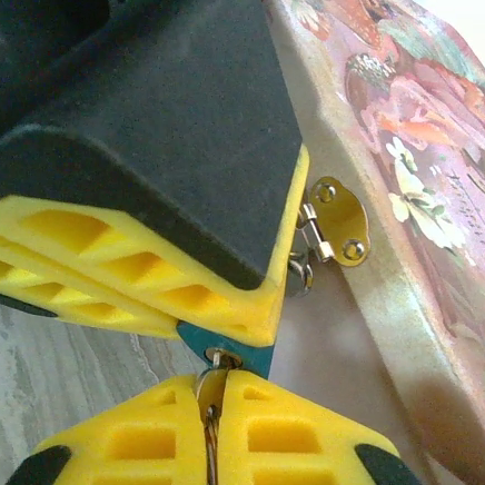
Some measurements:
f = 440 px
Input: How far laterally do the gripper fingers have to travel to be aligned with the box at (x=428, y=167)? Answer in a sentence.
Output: The off-center distance of the box from the gripper centerline is 2.6 inches to the right.
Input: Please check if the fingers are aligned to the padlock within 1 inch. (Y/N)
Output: Y
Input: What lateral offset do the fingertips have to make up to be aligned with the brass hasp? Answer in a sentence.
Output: Measured left/right from the fingertips, the brass hasp sits 1.3 inches to the right.
